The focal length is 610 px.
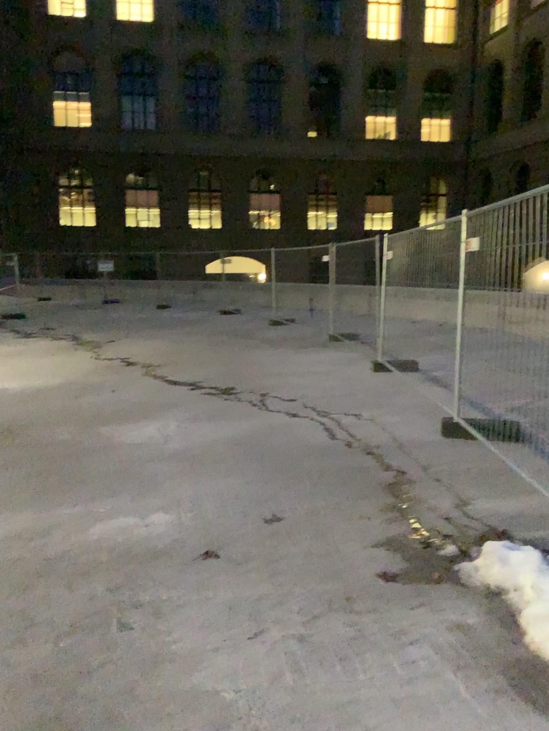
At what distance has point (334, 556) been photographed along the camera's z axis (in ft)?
10.3

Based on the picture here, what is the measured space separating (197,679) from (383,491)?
216cm

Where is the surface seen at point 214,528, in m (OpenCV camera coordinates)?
(-0.34, 0.98, 3.48)

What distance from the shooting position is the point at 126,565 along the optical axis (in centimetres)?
302

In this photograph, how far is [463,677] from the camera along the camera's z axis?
218 centimetres

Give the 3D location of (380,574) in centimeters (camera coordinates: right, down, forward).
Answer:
(52, 105, 294)

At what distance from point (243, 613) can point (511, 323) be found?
2.77m

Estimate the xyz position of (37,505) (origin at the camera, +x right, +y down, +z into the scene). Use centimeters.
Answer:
(-149, 94, 382)

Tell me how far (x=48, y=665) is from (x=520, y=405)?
324cm

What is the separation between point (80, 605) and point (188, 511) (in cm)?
113

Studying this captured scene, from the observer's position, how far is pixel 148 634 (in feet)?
8.03

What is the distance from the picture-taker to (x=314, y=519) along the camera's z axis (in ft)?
11.8

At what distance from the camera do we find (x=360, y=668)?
224 cm

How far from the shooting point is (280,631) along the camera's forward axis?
247cm

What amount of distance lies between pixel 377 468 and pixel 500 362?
1.17m

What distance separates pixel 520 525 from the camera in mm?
3451

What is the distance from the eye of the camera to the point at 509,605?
2611 mm
